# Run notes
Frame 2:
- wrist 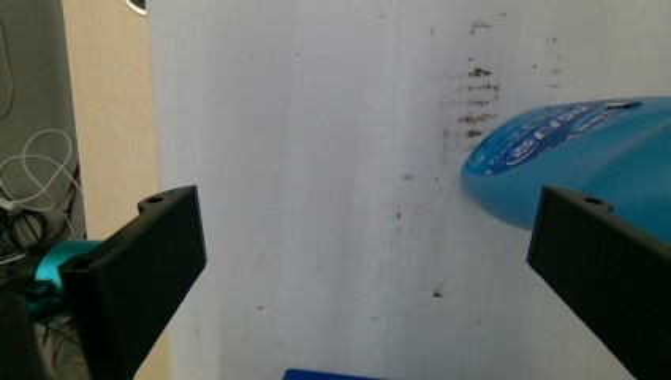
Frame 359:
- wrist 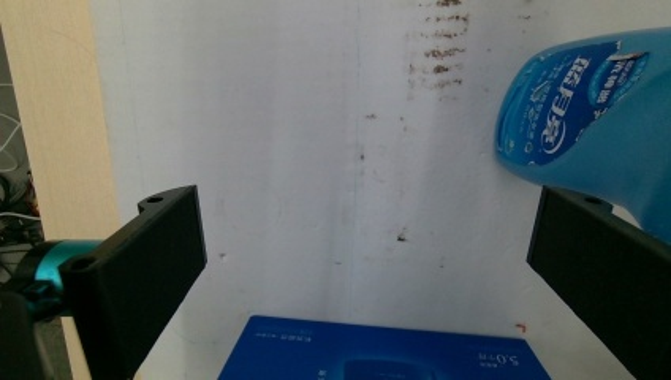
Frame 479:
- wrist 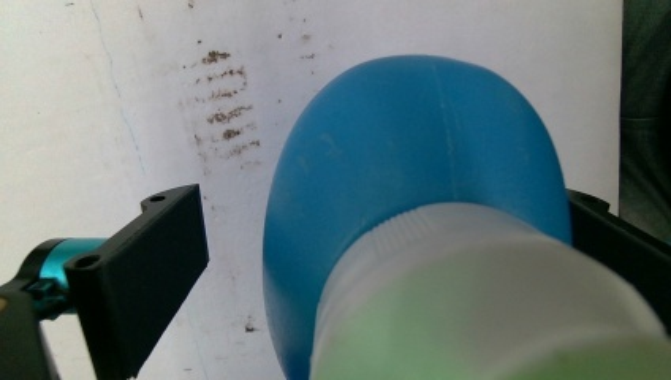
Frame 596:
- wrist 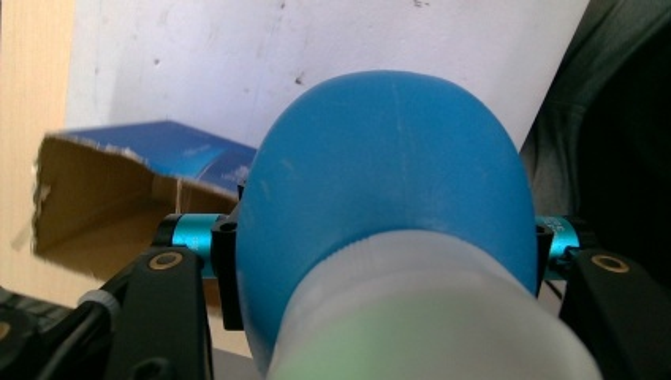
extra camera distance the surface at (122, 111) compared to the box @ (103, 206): 5.8cm
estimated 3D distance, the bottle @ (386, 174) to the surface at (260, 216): 3.3cm
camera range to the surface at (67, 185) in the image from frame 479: 21.6cm
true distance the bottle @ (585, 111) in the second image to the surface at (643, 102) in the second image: 3.1cm
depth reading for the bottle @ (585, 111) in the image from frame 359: 16.3cm
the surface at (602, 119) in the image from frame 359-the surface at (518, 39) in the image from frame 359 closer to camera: The surface at (602, 119) in the image from frame 359
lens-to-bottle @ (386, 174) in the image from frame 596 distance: 8.3cm
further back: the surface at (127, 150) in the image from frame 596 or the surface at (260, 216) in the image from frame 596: The surface at (127, 150) in the image from frame 596
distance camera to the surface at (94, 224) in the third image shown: 22.1cm
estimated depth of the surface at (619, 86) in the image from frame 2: 24.9cm
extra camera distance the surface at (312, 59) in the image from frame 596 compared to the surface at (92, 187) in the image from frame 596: 5.8cm
